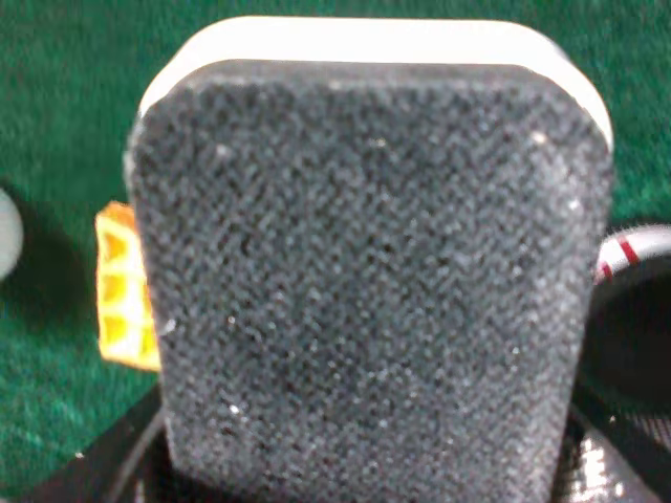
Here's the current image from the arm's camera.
The photo places the spot at pixel (x=43, y=24) at a depth of 32.2 centimetres.
The range from the camera to the spot at pixel (x=365, y=274) is 6.4 centimetres.
Taking depth into account, the spot at pixel (x=328, y=211) and the spot at pixel (x=365, y=274) are 0.8 centimetres apart.
The segment joining the spot at pixel (x=110, y=437) and the spot at pixel (x=356, y=451) has a length of 3.1 centimetres.
Along the camera's viewing axis, the spot at pixel (x=96, y=398) is 36.5 centimetres out.
In the real scene, the spot at pixel (x=101, y=72) and the spot at pixel (x=96, y=398) are separated by 17.9 centimetres, point to point.
